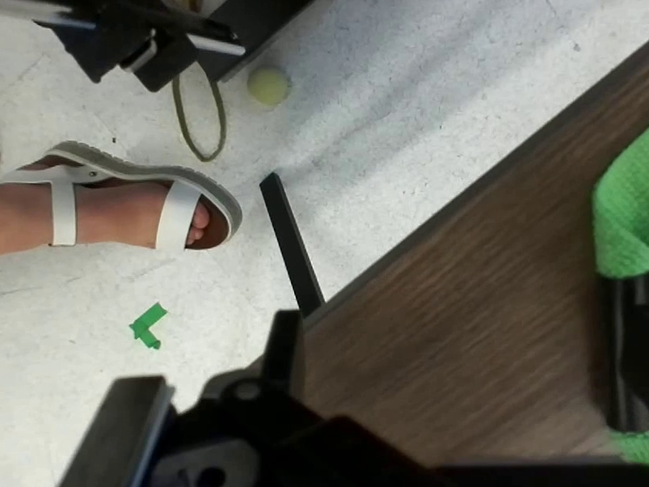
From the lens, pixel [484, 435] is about 19.2 centimetres away.
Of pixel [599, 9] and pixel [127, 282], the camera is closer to pixel [599, 9].
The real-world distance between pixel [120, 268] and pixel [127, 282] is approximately 2.7 centimetres.
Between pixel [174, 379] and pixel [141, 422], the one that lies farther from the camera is pixel [174, 379].
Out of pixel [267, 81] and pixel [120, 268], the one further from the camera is pixel [120, 268].
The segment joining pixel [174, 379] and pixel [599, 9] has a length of 90.3 centimetres.
